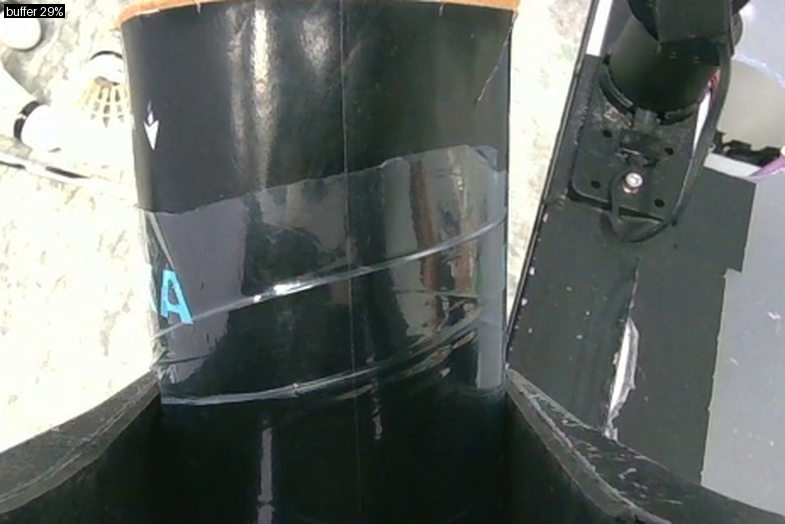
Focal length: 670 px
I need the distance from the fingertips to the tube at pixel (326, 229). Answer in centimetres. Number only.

6.3

